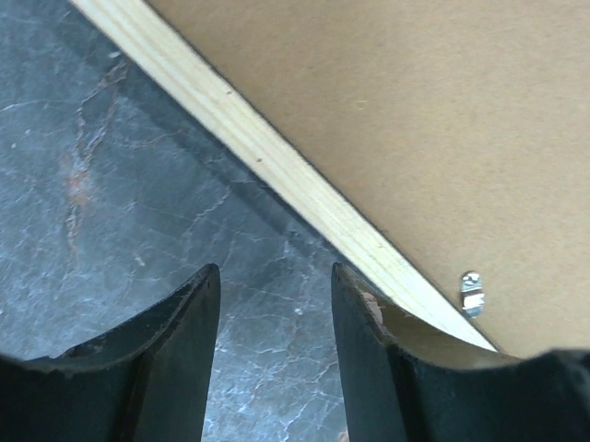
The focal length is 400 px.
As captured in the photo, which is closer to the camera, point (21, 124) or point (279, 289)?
point (21, 124)

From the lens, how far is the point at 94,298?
0.167 m

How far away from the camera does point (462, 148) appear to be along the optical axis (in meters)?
0.147

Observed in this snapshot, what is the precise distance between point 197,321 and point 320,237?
7.4cm

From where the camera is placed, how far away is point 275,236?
0.164 m

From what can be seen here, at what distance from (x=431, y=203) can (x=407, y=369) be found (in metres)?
0.102

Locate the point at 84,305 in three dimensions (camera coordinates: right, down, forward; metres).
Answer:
(-0.091, 0.036, 0.168)

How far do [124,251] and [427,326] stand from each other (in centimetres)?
12.3

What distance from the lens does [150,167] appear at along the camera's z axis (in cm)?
14.9

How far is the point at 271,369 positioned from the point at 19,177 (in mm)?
134

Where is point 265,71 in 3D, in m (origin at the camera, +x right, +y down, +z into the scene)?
(-0.010, -0.050, 0.133)

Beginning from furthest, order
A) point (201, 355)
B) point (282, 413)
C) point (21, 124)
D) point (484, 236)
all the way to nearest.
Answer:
point (282, 413), point (484, 236), point (21, 124), point (201, 355)

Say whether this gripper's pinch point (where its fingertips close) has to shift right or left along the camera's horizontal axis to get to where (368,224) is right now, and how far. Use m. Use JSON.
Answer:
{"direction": "right", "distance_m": 0.034}

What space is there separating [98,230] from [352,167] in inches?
4.06

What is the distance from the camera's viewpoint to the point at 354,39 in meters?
0.131

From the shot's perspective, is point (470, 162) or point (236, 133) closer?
point (236, 133)

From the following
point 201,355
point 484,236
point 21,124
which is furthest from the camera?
point 484,236

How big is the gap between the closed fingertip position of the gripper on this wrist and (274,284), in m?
0.024

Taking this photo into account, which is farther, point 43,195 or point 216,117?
point 43,195

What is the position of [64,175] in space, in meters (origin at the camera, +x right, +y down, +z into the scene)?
(-0.088, -0.017, 0.148)

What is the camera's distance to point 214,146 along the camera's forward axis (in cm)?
14.9

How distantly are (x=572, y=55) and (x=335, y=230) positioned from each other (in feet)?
0.330

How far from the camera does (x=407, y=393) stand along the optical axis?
0.202ft

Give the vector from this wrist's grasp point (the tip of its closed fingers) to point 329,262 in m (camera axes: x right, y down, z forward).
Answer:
(0.022, -0.001, 0.021)

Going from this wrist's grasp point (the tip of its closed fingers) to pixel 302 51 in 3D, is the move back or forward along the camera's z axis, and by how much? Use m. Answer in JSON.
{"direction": "back", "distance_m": 0.018}

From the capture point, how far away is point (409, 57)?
0.134 m

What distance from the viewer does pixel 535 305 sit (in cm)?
17.4
